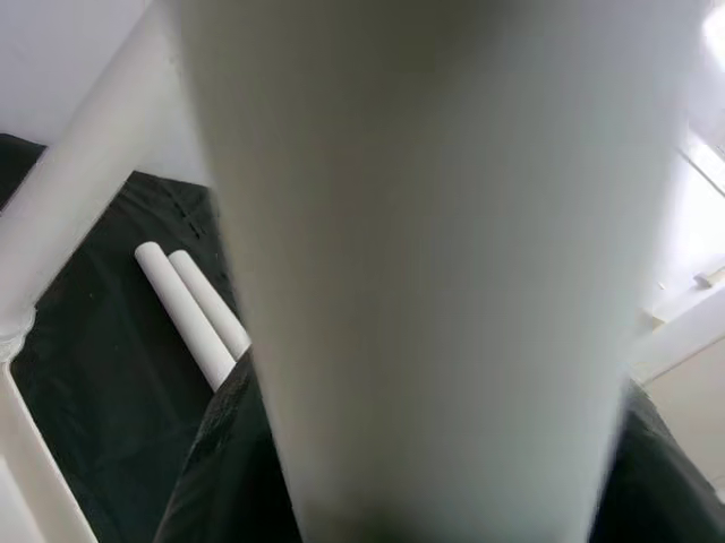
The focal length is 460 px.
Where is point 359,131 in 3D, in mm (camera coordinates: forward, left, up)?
(46, 1, 14)

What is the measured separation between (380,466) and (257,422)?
0.019m

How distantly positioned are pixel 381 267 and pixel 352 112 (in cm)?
1.6

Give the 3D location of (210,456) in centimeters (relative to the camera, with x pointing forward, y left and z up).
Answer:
(6.3, 2.1, -2.5)

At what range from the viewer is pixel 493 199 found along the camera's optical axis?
4.7cm

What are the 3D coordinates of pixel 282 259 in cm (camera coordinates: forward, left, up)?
(5.6, 1.0, 0.2)

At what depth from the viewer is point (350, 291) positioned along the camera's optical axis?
0.053 m

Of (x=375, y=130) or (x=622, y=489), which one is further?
(x=622, y=489)

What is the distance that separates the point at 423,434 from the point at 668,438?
4.0 centimetres

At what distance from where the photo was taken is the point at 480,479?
61mm

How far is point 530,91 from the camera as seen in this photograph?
44 millimetres

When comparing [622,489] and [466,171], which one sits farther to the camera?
[622,489]

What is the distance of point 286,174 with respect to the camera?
51mm

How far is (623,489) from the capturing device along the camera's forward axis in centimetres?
6.6

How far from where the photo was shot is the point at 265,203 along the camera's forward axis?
0.054 metres

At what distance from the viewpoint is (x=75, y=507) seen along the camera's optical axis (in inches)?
11.33

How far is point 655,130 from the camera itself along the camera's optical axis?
52 millimetres

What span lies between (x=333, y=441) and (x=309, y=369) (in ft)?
0.036
